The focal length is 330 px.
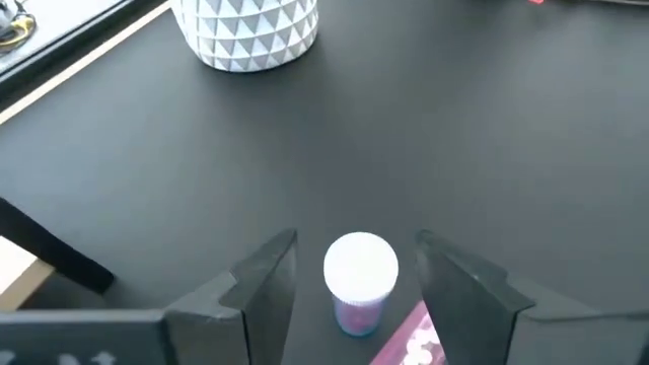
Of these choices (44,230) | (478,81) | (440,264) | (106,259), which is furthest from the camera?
(478,81)

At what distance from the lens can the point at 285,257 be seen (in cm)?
8.5

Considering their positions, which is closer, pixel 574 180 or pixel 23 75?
pixel 574 180

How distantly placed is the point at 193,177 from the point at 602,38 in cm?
37.4

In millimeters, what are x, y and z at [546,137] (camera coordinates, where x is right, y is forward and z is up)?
(155, 231, 34)

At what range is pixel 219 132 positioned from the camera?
0.25m

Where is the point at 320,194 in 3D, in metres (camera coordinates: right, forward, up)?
(-0.004, 0.213, -0.006)

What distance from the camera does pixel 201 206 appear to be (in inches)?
8.38

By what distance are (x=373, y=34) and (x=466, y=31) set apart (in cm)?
9.0

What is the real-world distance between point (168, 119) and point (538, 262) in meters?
0.28

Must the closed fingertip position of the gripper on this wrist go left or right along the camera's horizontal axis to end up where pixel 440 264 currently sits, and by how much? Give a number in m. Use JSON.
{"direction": "right", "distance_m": 0.019}

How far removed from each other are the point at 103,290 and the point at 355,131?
0.19 metres

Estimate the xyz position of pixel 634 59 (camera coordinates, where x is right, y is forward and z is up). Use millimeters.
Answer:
(260, 276, 107)

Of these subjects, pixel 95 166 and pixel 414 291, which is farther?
pixel 95 166

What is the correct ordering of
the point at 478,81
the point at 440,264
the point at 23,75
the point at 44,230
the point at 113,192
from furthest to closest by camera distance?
the point at 23,75 > the point at 478,81 > the point at 113,192 > the point at 44,230 > the point at 440,264

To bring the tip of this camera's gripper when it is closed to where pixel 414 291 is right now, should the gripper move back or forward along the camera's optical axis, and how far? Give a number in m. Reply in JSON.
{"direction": "forward", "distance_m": 0.063}

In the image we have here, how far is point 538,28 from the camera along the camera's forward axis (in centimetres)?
31.2

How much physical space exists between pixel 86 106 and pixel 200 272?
0.663 feet

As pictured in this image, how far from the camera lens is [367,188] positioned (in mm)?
214

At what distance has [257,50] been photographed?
10.90 inches

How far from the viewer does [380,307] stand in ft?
0.44

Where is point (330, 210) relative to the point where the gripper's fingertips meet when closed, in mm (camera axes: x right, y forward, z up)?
(-8, 97, 4)

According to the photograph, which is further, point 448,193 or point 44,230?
point 448,193

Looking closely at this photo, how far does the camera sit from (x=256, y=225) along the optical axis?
7.97 inches

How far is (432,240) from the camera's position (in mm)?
94

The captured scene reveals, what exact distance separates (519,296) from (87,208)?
0.820ft

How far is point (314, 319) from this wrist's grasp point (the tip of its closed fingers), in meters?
0.08
